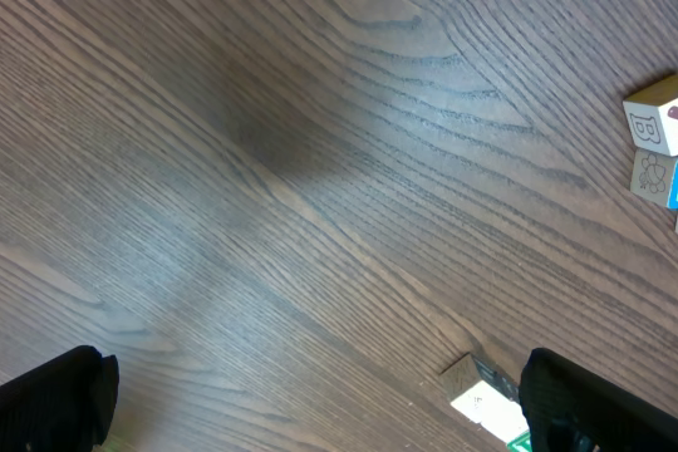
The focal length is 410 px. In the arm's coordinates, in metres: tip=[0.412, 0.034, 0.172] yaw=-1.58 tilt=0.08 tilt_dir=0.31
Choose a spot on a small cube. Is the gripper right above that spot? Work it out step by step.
Small cube: at (666, 107)
Where the gripper would land: (309, 175)
Offset right in the picture ~ 0.182 m
Offset up in the picture ~ 0.049 m
Picture right, in the arm's axes = (cos(yaw), sin(yaw)) = (cos(-1.58), sin(-1.58)) = (-0.009, -1.000)
Picture up, in the arm's axes = (-sin(yaw), cos(yaw)) = (1.000, -0.009)
Move = offset right * picture right + offset up * picture up = 0.182 * (-0.009, -1.000) + 0.049 * (1.000, -0.009) = (0.047, -0.182) m
Goal = tip + move = (0.412, 0.034) + (0.047, -0.182) = (0.459, -0.148) m
Length of the move = sqrt(0.047**2 + (-0.182)**2) = 0.188 m
Lined up (within 0.02 m)? 0.188 >= 0.02, so no
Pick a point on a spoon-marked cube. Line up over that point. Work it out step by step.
Spoon-marked cube: at (668, 176)
Where the gripper would land: (309, 175)
Offset right in the picture ~ 0.197 m
Offset up in the picture ~ 0.013 m
Picture right, in the arm's axes = (cos(yaw), sin(yaw)) = (cos(-1.58), sin(-1.58)) = (-0.009, -1.000)
Picture up, in the arm's axes = (-sin(yaw), cos(yaw)) = (1.000, -0.009)
Move = offset right * picture right + offset up * picture up = 0.197 * (-0.009, -1.000) + 0.013 * (1.000, -0.009) = (0.011, -0.197) m
Goal = tip + move = (0.412, 0.034) + (0.011, -0.197) = (0.423, -0.163) m
Length of the move = sqrt(0.011**2 + (-0.197)**2) = 0.197 m
Lined up already (within 0.02 m)? 0.197 >= 0.02, so no
